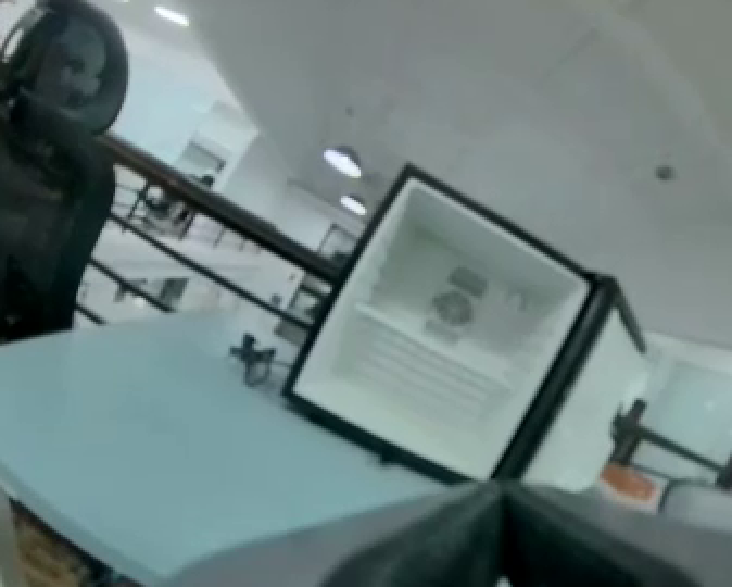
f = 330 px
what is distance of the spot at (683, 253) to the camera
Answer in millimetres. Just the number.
2651

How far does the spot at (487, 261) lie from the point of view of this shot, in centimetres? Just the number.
68.4

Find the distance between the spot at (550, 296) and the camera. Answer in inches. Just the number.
24.6

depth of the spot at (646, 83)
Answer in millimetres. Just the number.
1788

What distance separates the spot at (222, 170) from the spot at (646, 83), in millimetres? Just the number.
5340

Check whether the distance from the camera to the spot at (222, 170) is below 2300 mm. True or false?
False

